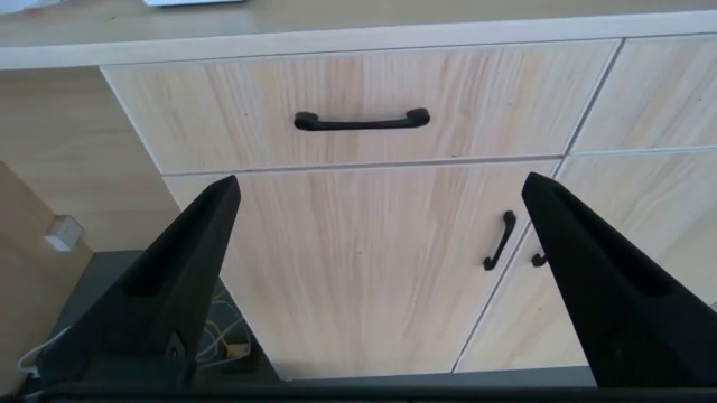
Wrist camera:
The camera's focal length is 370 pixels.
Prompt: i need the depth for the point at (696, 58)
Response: 36.5 cm

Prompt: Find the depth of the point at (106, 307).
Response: 6.9 cm

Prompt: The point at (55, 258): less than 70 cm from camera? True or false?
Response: false

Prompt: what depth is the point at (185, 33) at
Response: 31.8 cm

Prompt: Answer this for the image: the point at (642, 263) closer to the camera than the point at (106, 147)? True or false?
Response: true

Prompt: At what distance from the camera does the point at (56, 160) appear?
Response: 96.4 cm

